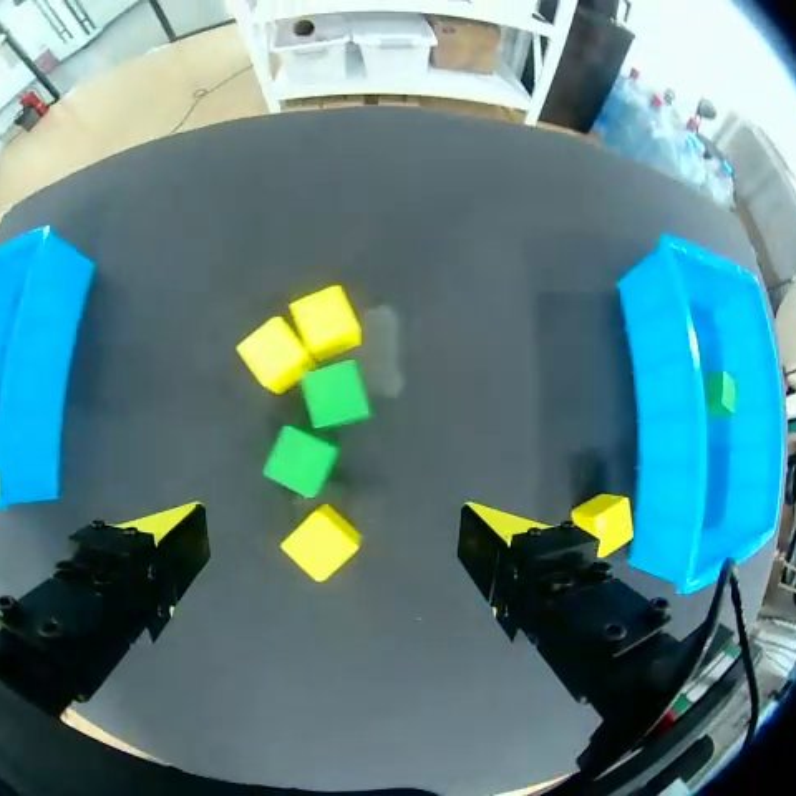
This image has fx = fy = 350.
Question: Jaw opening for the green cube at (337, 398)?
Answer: 3cm

